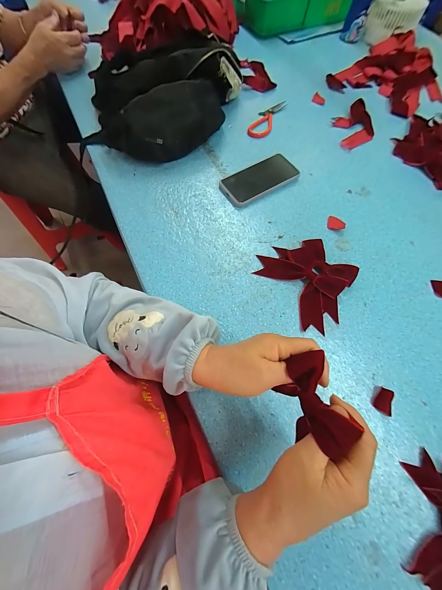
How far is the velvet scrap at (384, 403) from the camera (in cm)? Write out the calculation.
Edges: (382, 387), (382, 414)
Physical size ~ 3.9 cm
Apparent size = 414 - 387 = 27 px
Focal length ~ 230 px
Depth = focal length * physical size / apparent size = 230 * 3.9 / 27 = 33.2 cm
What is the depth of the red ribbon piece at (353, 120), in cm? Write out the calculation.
Edges: (354, 102), (370, 141)
Physical size ~ 10.5 cm
Apparent size = sqrt((370 - 354)**2 + (141 - 102)**2) = 42 px
Depth = focal length * physical size / apparent size = 230 * 10.5 / 42 = 57.5 cm
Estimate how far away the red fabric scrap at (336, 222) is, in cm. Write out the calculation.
Edges: (326, 224), (345, 224)
Physical size ~ 3.8 cm
Apparent size = 345 - 326 = 19 px
Depth = focal length * physical size / apparent size = 230 * 3.8 / 19 = 46.0 cm
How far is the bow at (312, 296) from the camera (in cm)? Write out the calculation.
Edges: (273, 246), (338, 323)
Physical size ~ 17.5 cm
Apparent size = sqrt((338 - 273)**2 + (323 - 246)**2) = 101 px
Depth = focal length * physical size / apparent size = 230 * 17.5 / 101 = 39.9 cm
